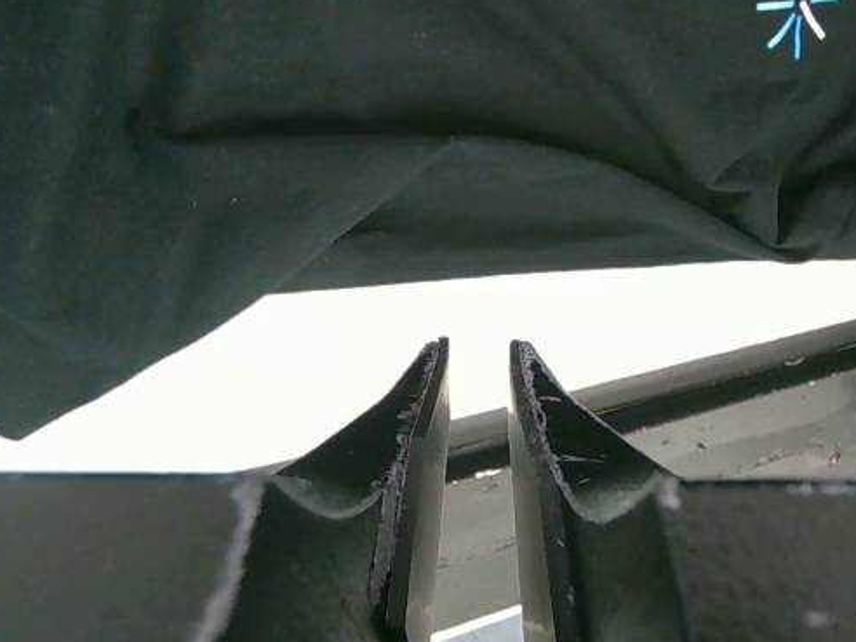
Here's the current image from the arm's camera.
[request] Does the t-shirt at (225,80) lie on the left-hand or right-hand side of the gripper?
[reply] left
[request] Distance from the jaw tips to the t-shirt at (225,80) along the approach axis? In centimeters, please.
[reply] about 12.9 centimeters
